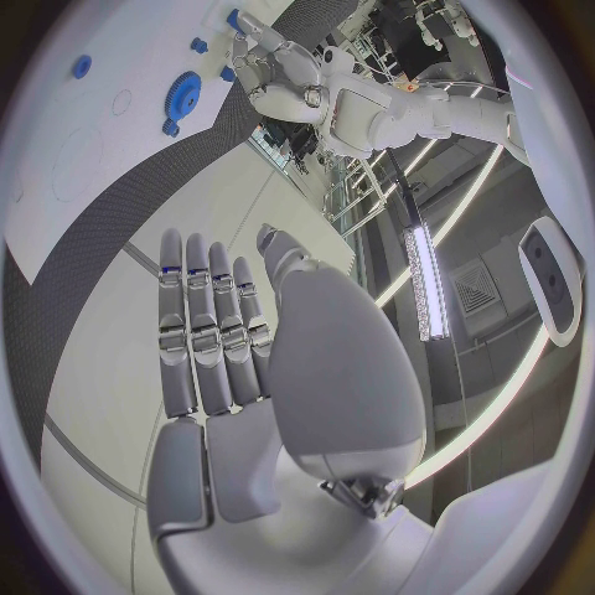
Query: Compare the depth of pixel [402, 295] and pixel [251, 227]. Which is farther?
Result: pixel [402, 295]
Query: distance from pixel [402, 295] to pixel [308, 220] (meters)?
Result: 1.79
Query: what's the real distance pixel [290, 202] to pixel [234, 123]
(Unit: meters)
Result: 0.99
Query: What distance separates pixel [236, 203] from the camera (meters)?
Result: 1.18
